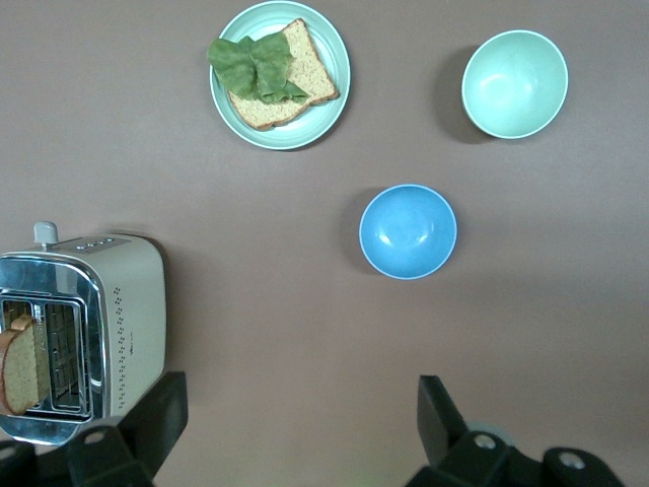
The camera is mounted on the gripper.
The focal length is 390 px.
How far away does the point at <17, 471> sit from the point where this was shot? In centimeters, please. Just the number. 9.4
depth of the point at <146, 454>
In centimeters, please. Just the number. 11.9
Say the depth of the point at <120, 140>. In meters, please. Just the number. 0.601
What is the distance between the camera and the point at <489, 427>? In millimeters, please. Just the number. 650
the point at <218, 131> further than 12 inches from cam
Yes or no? Yes
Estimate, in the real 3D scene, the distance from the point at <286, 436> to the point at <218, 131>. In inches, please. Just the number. 20.3
